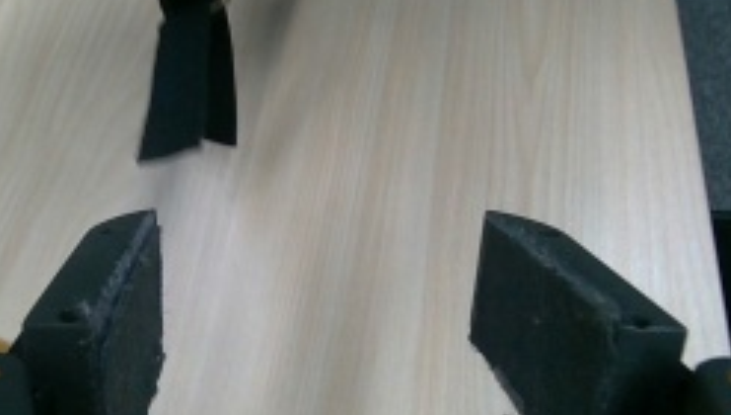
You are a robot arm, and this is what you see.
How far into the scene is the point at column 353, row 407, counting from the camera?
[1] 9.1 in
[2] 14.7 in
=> [1]
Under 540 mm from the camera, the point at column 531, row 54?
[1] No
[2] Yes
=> [2]
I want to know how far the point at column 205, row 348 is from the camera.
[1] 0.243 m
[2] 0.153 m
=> [1]
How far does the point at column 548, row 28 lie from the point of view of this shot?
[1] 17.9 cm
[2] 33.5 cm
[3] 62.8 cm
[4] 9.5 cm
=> [2]
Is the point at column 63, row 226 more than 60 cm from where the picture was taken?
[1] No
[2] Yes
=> [1]
